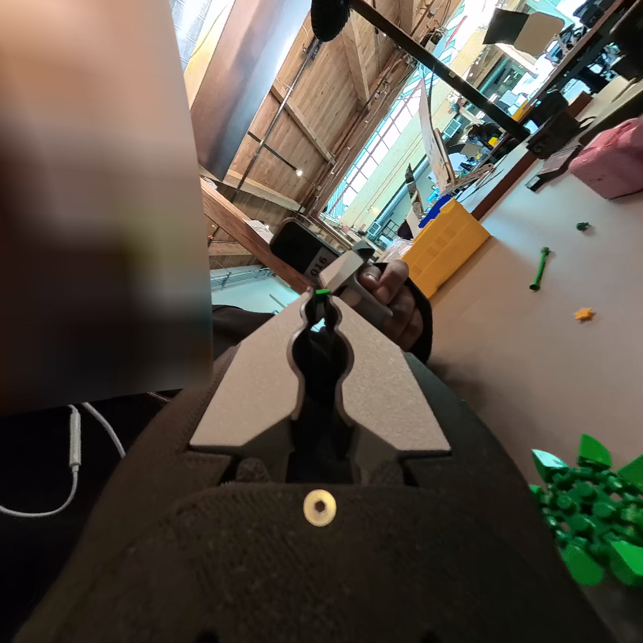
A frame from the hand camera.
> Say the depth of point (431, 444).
~6.5 cm
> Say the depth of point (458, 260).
~54.2 cm
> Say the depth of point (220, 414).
~7.1 cm
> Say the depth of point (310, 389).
~36.8 cm
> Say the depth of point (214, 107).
~217.7 cm
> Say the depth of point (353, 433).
~7.0 cm
